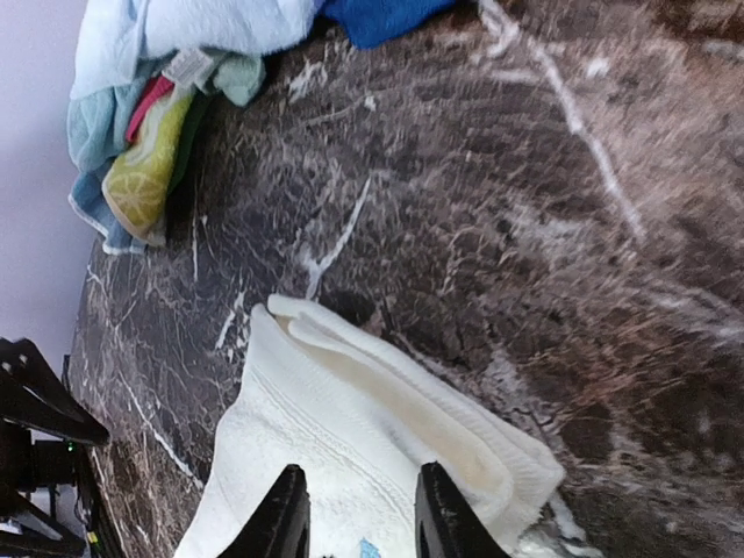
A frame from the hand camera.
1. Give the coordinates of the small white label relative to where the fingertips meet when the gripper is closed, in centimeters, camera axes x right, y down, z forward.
(-10.0, -17.7, 10.4)
